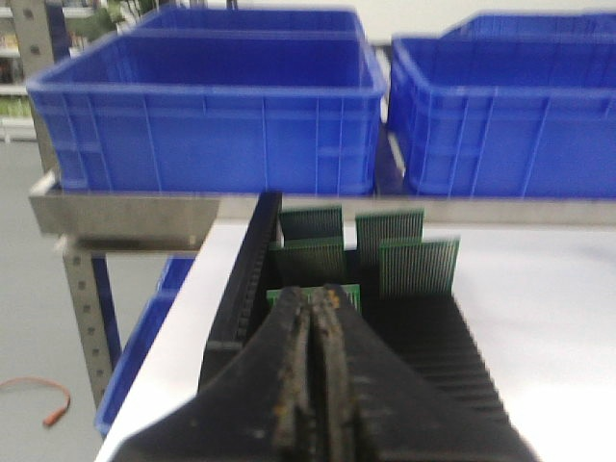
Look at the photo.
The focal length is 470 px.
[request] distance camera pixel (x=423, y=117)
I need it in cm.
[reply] approx. 57.5 cm
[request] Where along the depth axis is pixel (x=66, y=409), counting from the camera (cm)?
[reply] approx. 124.9 cm
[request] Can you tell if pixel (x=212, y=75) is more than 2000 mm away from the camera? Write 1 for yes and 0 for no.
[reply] 0
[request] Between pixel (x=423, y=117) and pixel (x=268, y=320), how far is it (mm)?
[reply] approx. 512 mm
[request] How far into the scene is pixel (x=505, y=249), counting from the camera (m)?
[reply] approx. 0.560 m
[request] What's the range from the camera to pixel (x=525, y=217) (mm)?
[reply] approx. 617 mm
